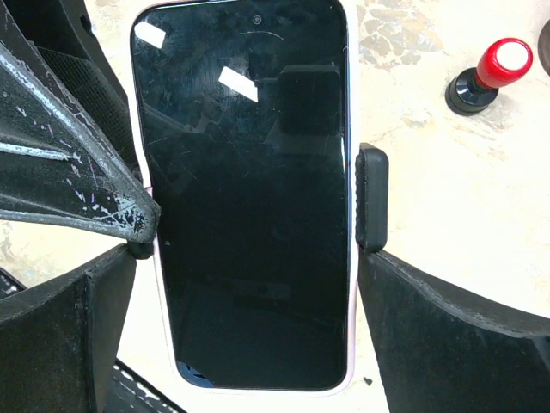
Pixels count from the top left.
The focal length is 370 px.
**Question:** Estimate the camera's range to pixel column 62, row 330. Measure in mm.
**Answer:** 87 mm.

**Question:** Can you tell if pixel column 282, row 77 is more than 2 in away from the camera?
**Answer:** Yes.

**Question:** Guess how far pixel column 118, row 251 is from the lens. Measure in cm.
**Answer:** 12.9 cm from the camera.

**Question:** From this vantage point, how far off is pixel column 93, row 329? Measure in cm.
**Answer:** It's about 10.4 cm away.

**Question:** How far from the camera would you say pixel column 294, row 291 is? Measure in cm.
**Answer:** That's 13.2 cm.

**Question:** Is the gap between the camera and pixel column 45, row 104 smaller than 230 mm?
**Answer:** Yes.

